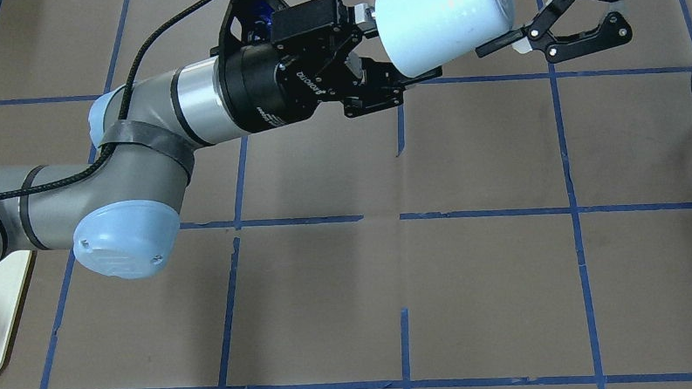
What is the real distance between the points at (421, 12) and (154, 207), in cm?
26.8
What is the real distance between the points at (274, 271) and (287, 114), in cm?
38.1
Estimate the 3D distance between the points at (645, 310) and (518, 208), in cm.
21.6
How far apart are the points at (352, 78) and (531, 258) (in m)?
0.429
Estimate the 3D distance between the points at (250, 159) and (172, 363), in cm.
32.2
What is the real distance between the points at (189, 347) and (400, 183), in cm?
37.4
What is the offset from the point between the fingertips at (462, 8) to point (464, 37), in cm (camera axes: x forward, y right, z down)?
-1.7, 0.0, 2.7
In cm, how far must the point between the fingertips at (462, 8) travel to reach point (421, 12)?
4.1
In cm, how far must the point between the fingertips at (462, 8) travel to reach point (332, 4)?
9.6
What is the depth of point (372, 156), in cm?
93.0
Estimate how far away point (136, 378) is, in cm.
80.5
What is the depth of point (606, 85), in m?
0.957
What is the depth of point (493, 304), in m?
0.826
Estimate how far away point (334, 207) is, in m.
0.897
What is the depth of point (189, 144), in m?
0.560
